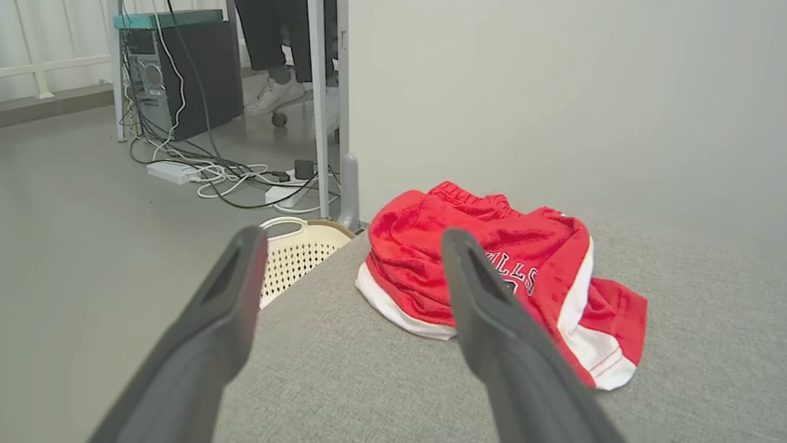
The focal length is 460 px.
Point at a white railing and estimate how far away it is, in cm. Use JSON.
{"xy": [35, 68], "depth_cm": 218.4}
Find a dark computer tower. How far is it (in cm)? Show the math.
Position in the image: (205, 35)
Edges: (130, 85), (238, 64)
Size in pixels = √((238 - 130)² + (85 - 64)²) = 110 px
Physical size ≈ 46.7 cm
Depth = focal length × physical size / size in pixels = 460 × 46.7 / 110 = 195.3 cm
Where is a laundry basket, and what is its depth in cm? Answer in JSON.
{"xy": [300, 248], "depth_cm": 94.9}
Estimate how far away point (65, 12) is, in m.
2.193
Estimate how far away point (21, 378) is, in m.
0.833
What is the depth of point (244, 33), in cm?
180.7
